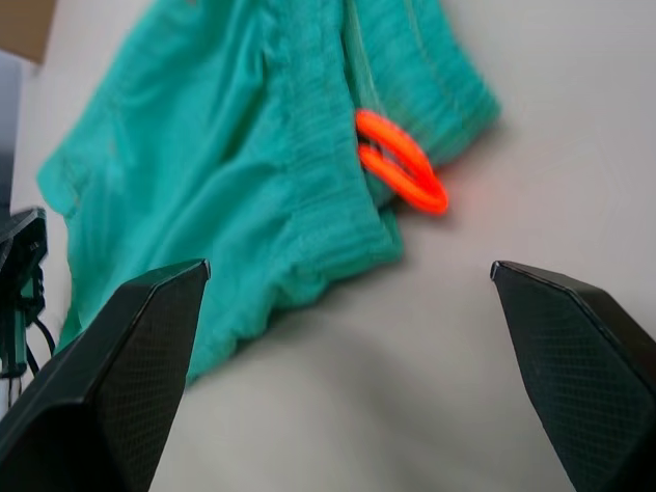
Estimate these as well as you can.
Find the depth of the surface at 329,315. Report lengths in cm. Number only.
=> 14.2
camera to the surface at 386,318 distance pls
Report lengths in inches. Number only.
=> 4.9
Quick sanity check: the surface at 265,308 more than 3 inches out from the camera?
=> yes
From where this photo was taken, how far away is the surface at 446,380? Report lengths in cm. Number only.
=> 11.0
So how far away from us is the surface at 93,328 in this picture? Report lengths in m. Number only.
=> 0.063
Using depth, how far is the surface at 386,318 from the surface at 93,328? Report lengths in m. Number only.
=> 0.083
